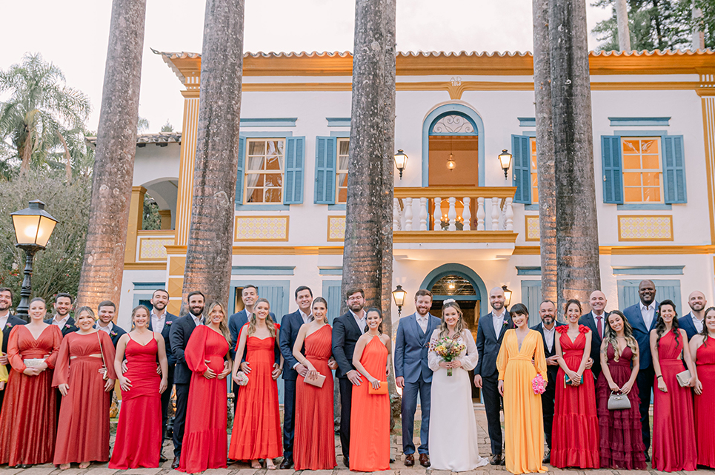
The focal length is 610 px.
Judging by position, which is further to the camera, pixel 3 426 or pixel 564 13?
pixel 564 13

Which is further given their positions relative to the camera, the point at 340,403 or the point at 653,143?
the point at 653,143

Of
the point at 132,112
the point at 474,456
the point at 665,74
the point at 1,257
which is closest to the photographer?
the point at 474,456

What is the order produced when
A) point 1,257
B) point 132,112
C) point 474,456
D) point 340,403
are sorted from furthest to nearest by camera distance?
point 1,257
point 132,112
point 340,403
point 474,456

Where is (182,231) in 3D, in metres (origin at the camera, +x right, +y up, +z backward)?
(-3.84, 0.13, -14.23)

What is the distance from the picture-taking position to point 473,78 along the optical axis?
1400cm

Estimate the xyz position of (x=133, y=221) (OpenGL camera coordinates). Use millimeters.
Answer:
(-5724, 399, -16723)

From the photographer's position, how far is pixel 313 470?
6.03 metres

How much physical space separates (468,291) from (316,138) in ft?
16.4

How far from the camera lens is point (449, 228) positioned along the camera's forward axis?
12.8 m

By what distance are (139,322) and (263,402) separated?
1471 millimetres

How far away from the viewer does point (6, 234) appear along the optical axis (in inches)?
826

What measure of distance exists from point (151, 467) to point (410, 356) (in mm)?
2776

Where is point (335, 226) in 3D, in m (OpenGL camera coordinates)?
(-0.46, 0.25, -13.98)

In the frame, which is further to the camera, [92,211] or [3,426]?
[92,211]

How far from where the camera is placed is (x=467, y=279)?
1387cm

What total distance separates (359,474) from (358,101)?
184 inches

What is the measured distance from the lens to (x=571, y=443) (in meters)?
5.84

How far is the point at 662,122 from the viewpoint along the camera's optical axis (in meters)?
13.2

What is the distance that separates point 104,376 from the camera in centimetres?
662

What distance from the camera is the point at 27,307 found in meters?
7.88

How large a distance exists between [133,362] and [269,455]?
165 centimetres

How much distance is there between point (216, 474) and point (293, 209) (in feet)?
28.8
